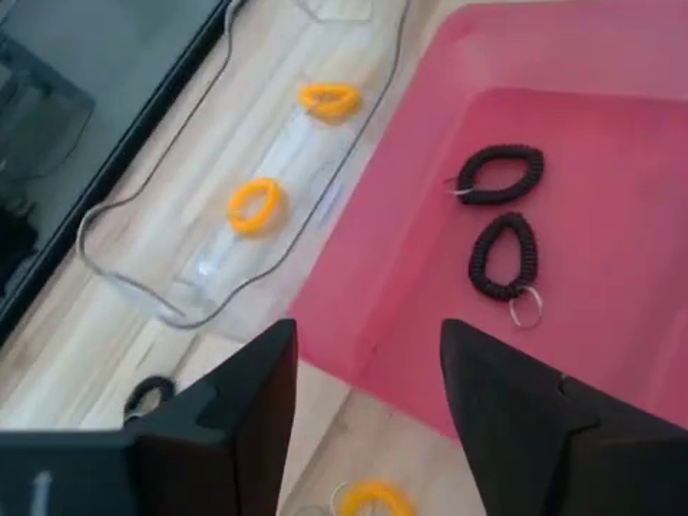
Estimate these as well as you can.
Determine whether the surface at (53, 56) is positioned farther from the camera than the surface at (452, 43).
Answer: yes
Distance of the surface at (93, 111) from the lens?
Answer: 2.59 m
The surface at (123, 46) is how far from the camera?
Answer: 2.74 m
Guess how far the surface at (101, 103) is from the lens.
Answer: 2.58 m
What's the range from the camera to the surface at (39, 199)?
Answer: 2.46 m
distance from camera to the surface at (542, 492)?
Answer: 0.07 m
